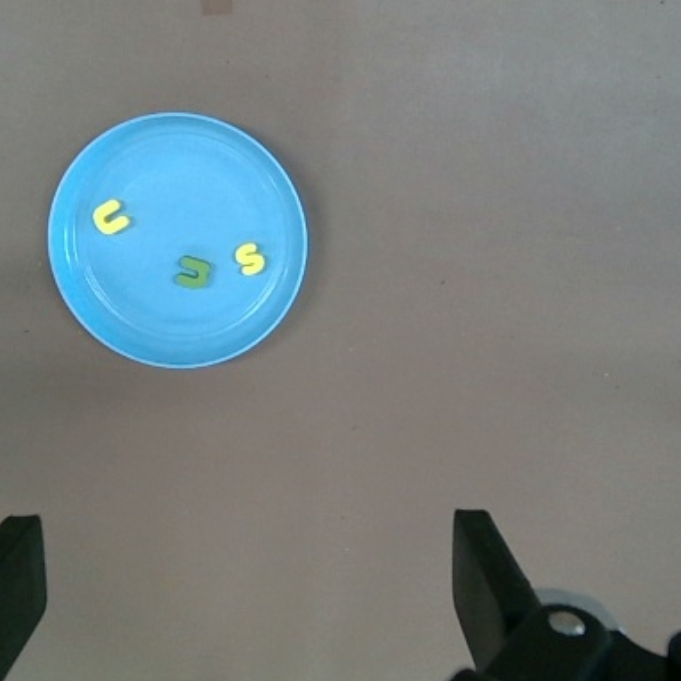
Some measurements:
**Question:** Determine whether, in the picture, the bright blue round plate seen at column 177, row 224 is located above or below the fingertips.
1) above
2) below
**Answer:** 1

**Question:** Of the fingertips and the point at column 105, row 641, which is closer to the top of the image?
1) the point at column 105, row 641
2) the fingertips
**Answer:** 2

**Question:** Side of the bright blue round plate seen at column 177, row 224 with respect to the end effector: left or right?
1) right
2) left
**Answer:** 2

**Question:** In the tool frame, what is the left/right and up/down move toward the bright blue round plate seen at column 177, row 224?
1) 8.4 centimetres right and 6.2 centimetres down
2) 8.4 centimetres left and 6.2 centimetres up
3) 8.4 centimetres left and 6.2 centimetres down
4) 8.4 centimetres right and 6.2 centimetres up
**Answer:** 2

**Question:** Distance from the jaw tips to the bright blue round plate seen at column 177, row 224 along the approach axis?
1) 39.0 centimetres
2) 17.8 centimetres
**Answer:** 1

